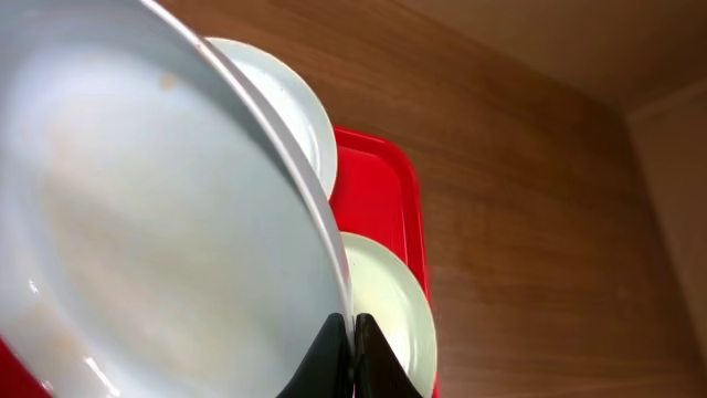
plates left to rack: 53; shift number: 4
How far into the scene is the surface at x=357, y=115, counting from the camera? Close to 410mm.
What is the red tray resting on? The red tray is resting on a brown wooden surface.
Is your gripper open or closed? My gripper looks closed, with its dark fingers pinched together at the rim of a plate.
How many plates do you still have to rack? I still have 53 plates to rack.
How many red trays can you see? I can see one red tray.
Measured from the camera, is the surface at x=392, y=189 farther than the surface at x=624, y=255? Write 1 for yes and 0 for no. 0
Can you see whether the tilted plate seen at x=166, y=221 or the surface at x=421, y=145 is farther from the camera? The farther one is the surface at x=421, y=145.
